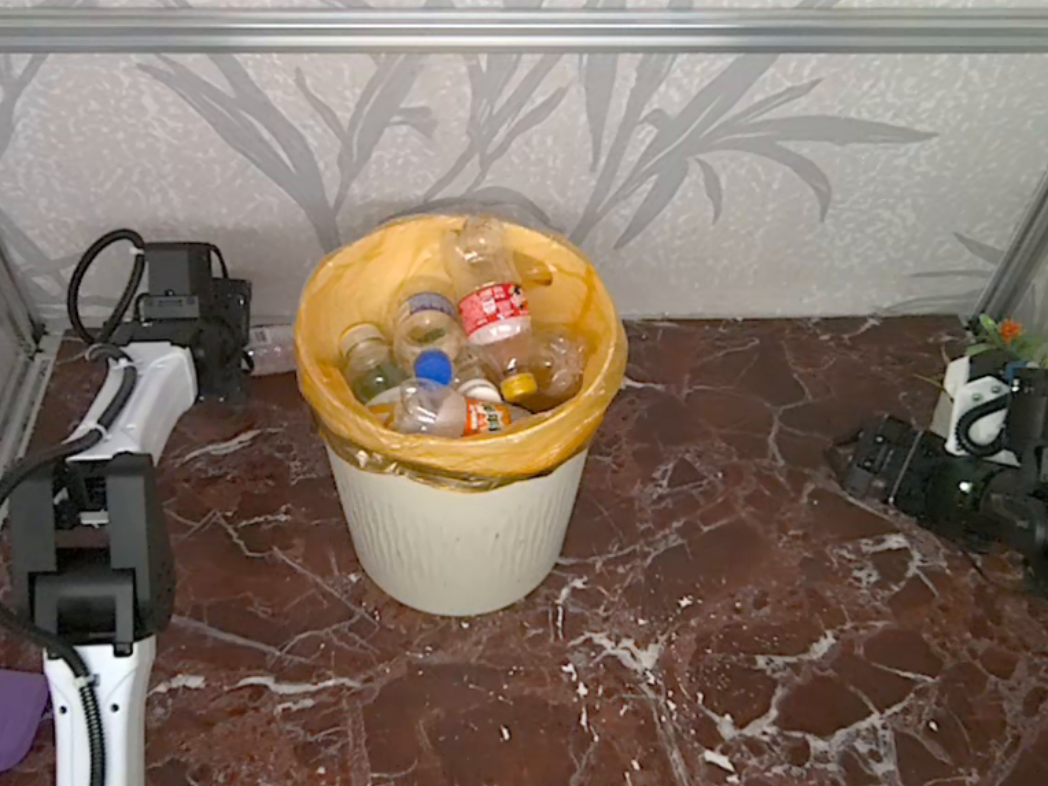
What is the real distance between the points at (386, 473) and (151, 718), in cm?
34.7
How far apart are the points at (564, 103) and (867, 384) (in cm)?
48.5
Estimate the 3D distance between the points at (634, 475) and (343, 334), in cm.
36.7
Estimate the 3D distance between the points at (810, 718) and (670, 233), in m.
0.557
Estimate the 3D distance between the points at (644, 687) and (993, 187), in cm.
68.8
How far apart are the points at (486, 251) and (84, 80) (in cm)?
45.6
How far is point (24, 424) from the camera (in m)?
1.163
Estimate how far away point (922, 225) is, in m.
1.172
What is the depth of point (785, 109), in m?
1.056
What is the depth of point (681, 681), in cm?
93.9
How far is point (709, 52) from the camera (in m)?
1.014
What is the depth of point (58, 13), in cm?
96.1
